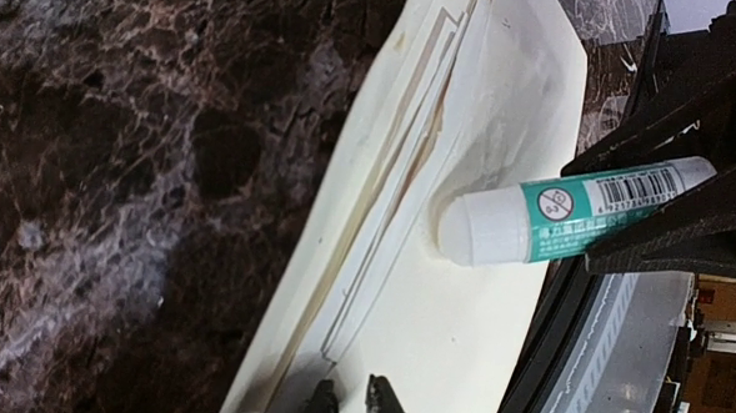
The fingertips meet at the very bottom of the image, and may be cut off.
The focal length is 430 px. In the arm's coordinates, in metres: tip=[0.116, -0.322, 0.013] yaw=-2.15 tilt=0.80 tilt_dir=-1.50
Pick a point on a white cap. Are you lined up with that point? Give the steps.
White cap: pixel (485, 225)
Spot straight below the gripper: (337, 386)
Offset right in the picture ~ 0.038 m
Offset up in the picture ~ 0.038 m
Picture right, in the arm's axes = (cos(yaw), sin(yaw)) = (cos(-2.15), sin(-2.15)) = (-0.547, -0.837)
Picture up, in the arm's axes = (-sin(yaw), cos(yaw)) = (0.837, -0.547)
Move = offset right * picture right + offset up * picture up = 0.038 * (-0.547, -0.837) + 0.038 * (0.837, -0.547) = (0.011, -0.053) m
Goal = tip + move = (0.116, -0.322) + (0.011, -0.053) = (0.127, -0.375) m
Length of the move = sqrt(0.011**2 + (-0.053)**2) = 0.054 m
Lined up (within 0.02 m)? 0.054 >= 0.02, so no
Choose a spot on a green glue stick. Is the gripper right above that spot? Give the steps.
Green glue stick: pixel (537, 221)
Spot straight below the gripper: (337, 386)
Offset right in the picture ~ 0.046 m
Offset up in the picture ~ 0.040 m
Picture right, in the arm's axes = (cos(yaw), sin(yaw)) = (cos(-2.15), sin(-2.15)) = (-0.547, -0.837)
Picture up, in the arm's axes = (-sin(yaw), cos(yaw)) = (0.837, -0.547)
Move = offset right * picture right + offset up * picture up = 0.046 * (-0.547, -0.837) + 0.040 * (0.837, -0.547) = (0.008, -0.060) m
Goal = tip + move = (0.116, -0.322) + (0.008, -0.060) = (0.124, -0.382) m
Length of the move = sqrt(0.008**2 + (-0.060)**2) = 0.061 m
Lined up (within 0.02 m)? 0.061 >= 0.02, so no
